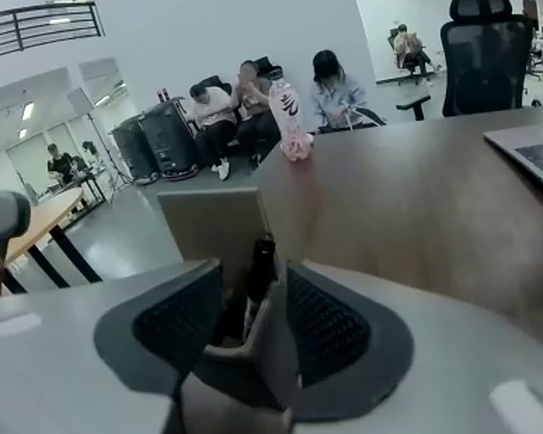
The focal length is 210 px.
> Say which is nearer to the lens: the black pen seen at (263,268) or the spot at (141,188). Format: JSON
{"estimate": "black pen seen at (263,268)"}
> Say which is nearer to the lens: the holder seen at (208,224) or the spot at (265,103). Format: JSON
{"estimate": "holder seen at (208,224)"}
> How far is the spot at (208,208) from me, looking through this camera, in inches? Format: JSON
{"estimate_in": 5.2}
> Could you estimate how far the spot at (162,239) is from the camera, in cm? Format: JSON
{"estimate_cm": 188.1}
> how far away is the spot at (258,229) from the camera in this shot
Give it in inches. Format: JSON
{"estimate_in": 5.0}
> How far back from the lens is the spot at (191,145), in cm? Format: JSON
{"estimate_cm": 264.7}
